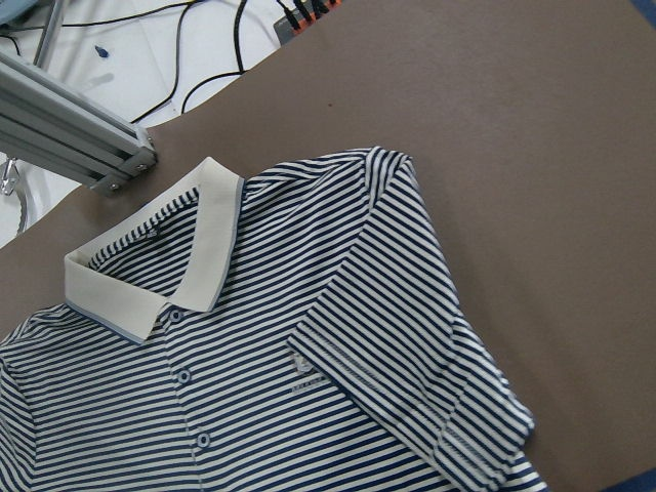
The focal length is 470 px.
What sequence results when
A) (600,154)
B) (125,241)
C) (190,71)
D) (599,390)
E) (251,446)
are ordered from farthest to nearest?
(190,71) > (125,241) > (251,446) > (600,154) > (599,390)

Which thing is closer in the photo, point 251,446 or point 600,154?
point 600,154

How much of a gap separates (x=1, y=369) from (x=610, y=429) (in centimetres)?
49.3

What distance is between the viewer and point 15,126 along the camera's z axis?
33.3 centimetres

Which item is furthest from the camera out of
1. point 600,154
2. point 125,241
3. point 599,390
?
point 125,241

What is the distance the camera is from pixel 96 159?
39.6cm

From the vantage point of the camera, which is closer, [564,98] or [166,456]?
[564,98]

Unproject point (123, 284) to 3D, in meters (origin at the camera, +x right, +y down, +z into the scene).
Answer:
(-0.176, 0.034, 0.405)

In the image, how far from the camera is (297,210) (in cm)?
36.4

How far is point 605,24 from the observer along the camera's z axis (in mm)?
324

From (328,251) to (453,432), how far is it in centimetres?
14.8

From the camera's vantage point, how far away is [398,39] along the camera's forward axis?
1.237ft

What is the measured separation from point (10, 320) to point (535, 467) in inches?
18.62

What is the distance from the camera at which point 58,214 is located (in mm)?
463

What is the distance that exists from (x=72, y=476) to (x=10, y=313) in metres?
0.17

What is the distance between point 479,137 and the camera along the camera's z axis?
33.8 centimetres

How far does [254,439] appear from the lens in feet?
1.13

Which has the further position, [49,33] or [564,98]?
[49,33]

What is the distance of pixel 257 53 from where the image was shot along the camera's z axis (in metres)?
0.55

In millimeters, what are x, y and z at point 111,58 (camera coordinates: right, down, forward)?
(-296, -252, 643)

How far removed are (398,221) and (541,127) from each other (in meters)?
0.12

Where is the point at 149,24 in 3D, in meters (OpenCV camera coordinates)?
(-0.241, -0.295, 0.632)

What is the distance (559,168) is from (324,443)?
0.799 ft
